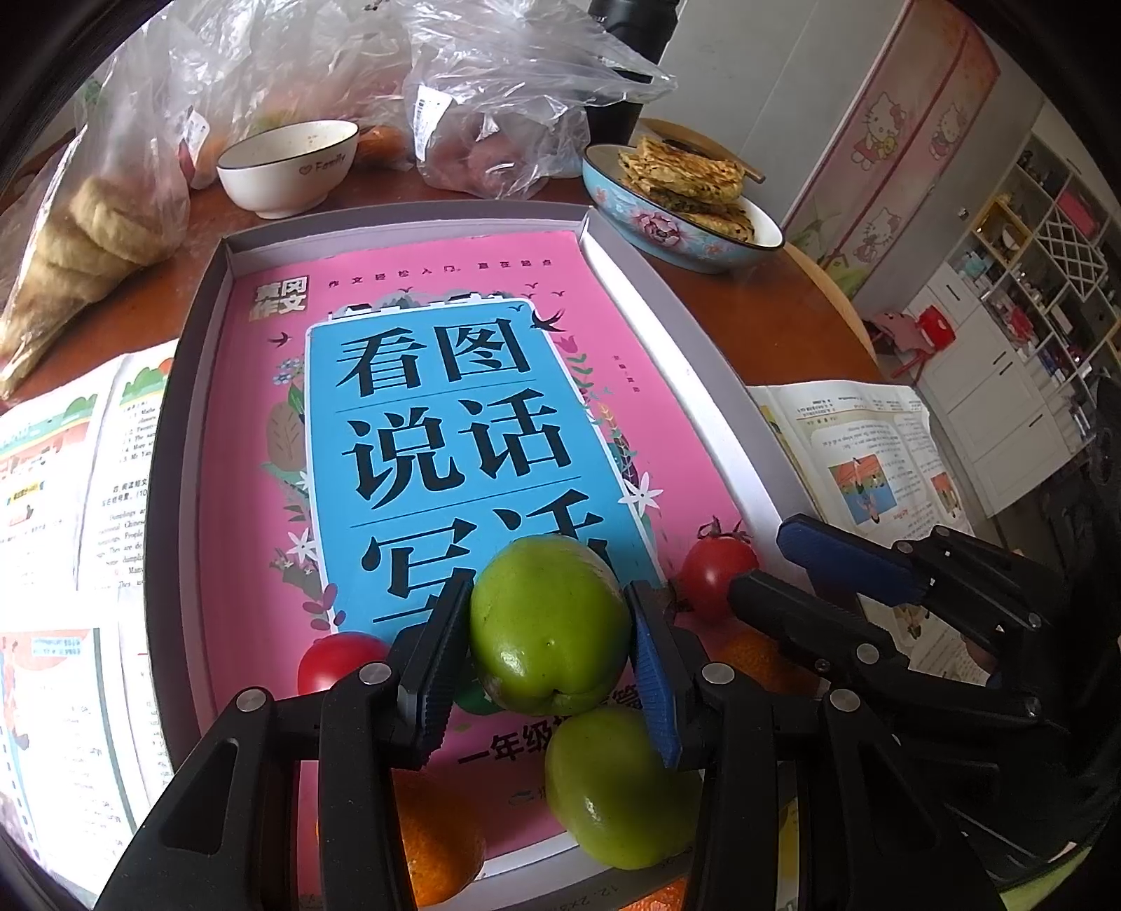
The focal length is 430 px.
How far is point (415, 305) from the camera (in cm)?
19.5
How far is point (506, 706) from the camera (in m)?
0.098
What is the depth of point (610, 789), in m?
0.082
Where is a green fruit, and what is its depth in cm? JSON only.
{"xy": [548, 625], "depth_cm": 9.4}
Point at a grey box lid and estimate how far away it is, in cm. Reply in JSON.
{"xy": [658, 336], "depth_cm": 21.2}
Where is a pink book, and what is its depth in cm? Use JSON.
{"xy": [448, 392], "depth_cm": 17.2}
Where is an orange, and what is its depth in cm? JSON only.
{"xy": [438, 841], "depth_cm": 6.8}
